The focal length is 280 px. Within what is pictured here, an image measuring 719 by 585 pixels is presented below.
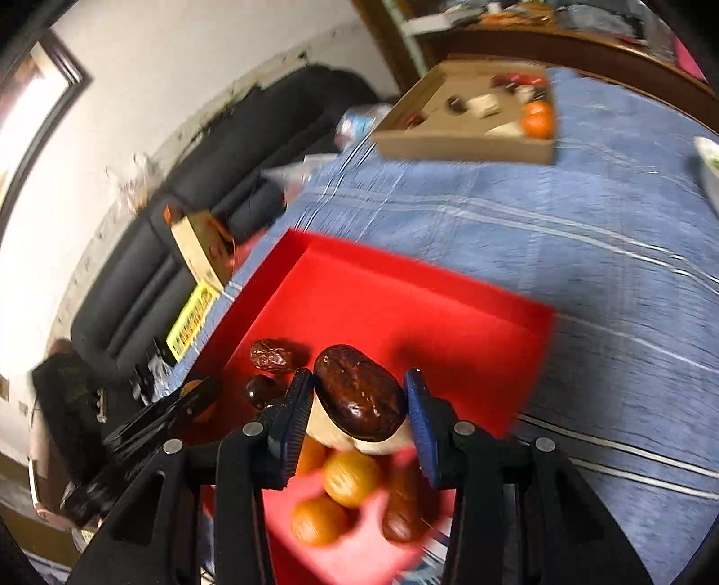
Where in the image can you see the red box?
[405, 266]

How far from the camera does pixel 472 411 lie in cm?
14.0

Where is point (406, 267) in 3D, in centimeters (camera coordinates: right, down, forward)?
(3.2, -2.4, 18.2)

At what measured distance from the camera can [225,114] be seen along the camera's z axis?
0.849 meters

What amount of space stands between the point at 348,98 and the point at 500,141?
100.2cm

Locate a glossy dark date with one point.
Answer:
[355, 398]

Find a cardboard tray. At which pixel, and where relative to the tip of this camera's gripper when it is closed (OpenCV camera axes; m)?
(468, 146), offset (0.105, -0.188, 0.093)

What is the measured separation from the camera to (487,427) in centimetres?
13.2

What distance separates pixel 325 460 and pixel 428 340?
0.333 feet

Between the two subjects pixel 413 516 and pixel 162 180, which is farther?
pixel 162 180

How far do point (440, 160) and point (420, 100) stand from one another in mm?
175

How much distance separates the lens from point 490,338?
0.512ft

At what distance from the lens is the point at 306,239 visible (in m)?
0.247

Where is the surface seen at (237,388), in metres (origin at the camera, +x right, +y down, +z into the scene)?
(-0.108, 0.076, 0.220)

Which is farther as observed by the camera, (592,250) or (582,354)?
(592,250)

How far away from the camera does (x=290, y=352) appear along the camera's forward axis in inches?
7.79

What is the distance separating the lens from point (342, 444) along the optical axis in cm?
14.1

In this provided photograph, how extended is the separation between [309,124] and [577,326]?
1.097 m

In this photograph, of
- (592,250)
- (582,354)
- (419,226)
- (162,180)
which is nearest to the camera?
(582,354)

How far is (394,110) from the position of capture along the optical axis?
0.972ft
